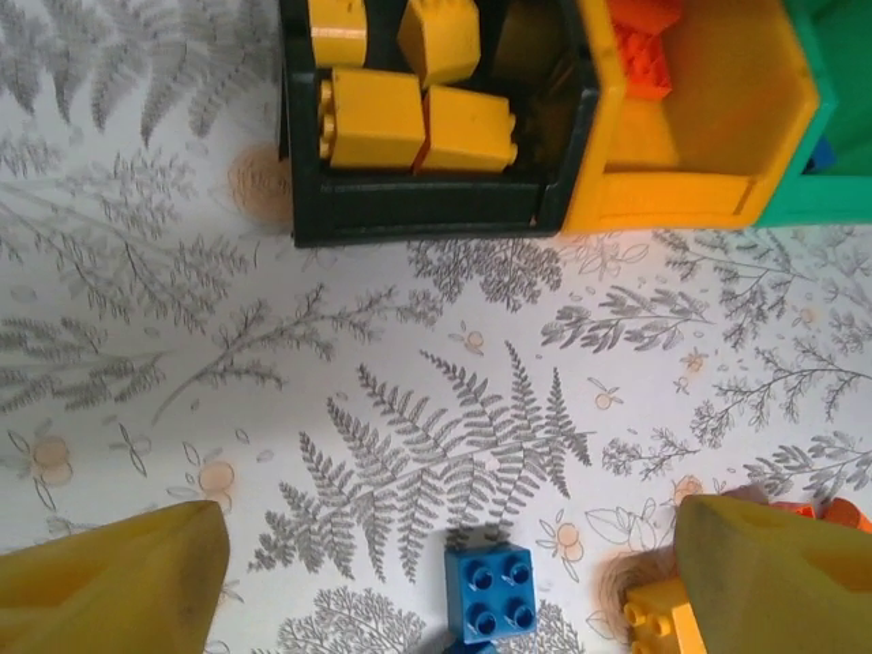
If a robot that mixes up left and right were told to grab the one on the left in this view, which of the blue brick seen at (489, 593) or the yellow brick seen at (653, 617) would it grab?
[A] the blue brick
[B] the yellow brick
[B]
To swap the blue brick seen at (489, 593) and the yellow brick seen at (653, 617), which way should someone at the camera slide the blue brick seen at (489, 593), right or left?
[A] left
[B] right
[B]
